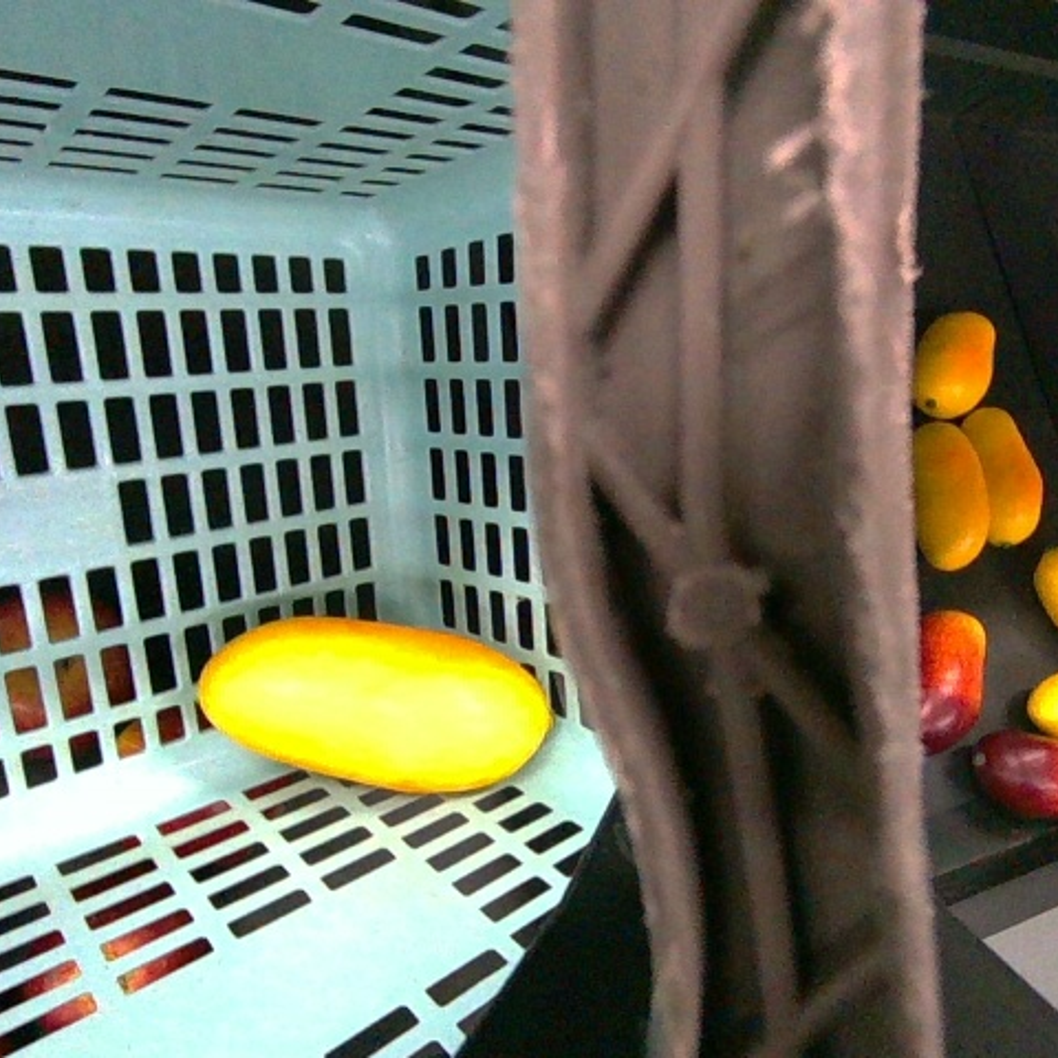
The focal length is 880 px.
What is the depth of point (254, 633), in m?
0.292
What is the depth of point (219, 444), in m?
0.304
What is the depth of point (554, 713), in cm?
31.5
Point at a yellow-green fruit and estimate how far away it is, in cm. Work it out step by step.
Position in the image: (393, 706)
Edge pixels: (205, 668), (542, 735)
Size in the image = sqrt((542 - 205)^2 + (735 - 668)^2) = 344 px
Real size: about 11.2 cm
Distance from the camera = focal length * real size / size in the image = 880 * 11.2 / 344 = 28.7 cm
